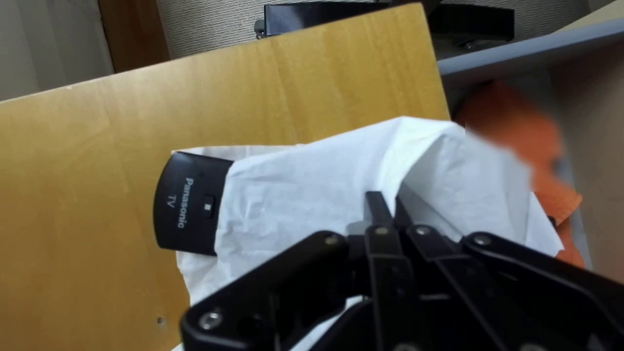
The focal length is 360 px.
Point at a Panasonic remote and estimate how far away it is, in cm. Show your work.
Position in the image: (190, 204)
Edge pixels: (180, 251), (198, 155)
Size in pixels = √((198 - 180)² + (251 - 155)²) = 98 px
True size ≈ 5.0 cm
Distance = focal length · true size / size in pixels = 360 · 5.0 / 98 = 18.4 cm
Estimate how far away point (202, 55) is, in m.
0.20
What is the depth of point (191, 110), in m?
0.20
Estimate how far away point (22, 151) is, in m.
0.20
